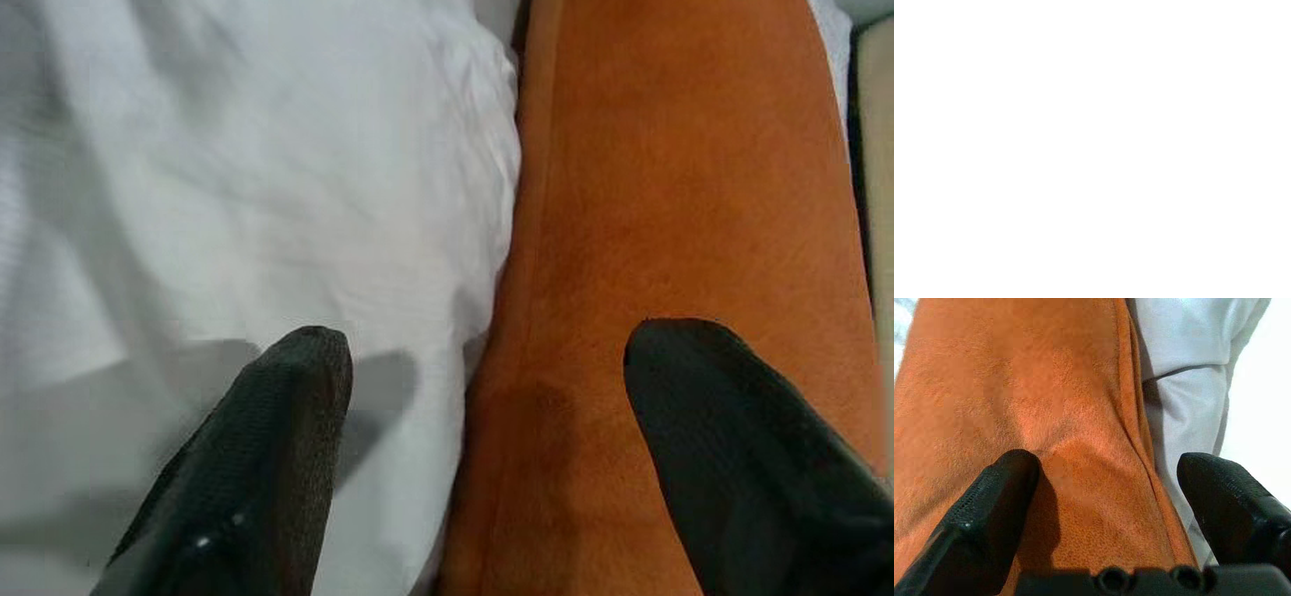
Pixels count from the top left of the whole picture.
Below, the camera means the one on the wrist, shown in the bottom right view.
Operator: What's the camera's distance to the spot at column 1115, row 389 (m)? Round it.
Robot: 0.12
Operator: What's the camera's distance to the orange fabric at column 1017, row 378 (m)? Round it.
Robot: 0.11
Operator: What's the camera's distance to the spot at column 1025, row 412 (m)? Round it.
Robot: 0.11
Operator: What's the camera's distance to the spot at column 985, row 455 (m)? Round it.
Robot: 0.10
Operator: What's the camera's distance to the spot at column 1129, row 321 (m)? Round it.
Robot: 0.14
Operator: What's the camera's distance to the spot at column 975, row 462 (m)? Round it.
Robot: 0.10
